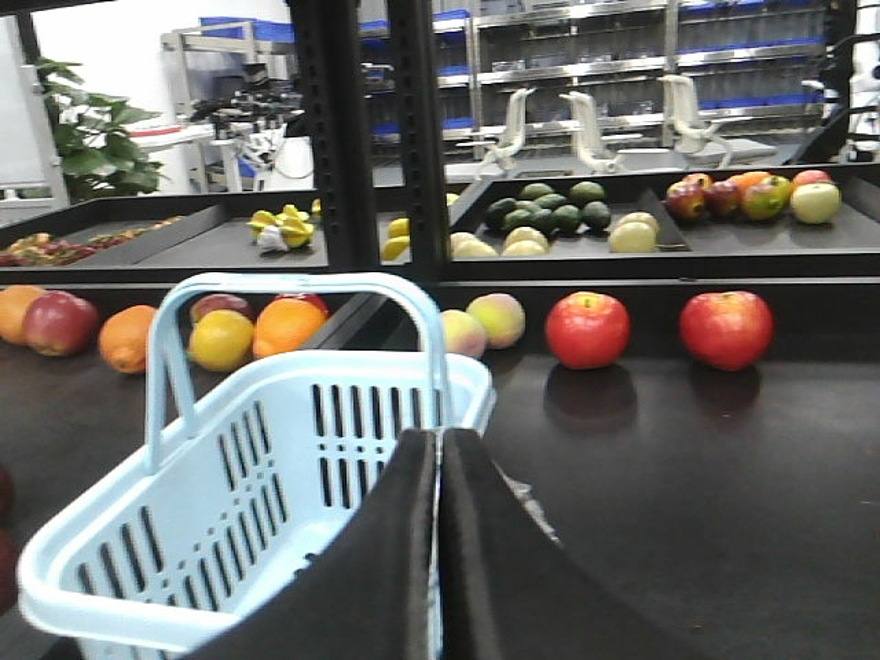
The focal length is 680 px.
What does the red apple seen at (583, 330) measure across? 9.9 centimetres
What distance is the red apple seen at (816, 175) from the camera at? 144.6 centimetres
